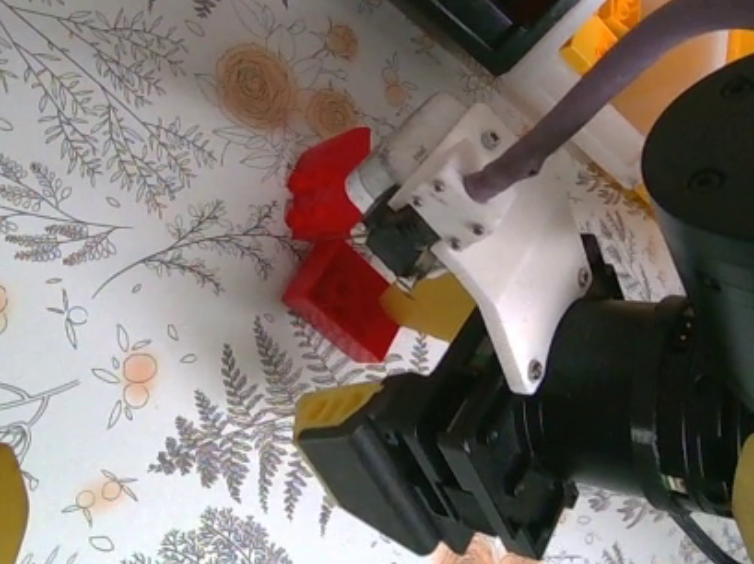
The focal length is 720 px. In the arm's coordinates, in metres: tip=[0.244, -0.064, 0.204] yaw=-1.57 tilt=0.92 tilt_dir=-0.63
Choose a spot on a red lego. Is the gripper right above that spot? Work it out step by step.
Red lego: pixel (336, 290)
Spot straight below the gripper: (30, 422)
Offset right in the image ≈ 0.110 m
Offset up in the image ≈ 0.050 m
Image right, in the arm's axes = (cos(yaw), sin(yaw)) = (cos(-1.57), sin(-1.57)) = (0.001, -1.000)
Image up, in the arm's axes = (-sin(yaw), cos(yaw)) = (1.000, 0.001)
Move = offset right * image right + offset up * image up = 0.110 * (0.001, -1.000) + 0.050 * (1.000, 0.001) = (0.050, -0.110) m
Target = tip + move = (0.244, -0.064) + (0.050, -0.110) = (0.294, -0.174) m
Length of the move = sqrt(0.050^2 + (-0.110)^2) = 0.121 m
Lined up (within 0.02 m)? 0.121 >= 0.02, so no
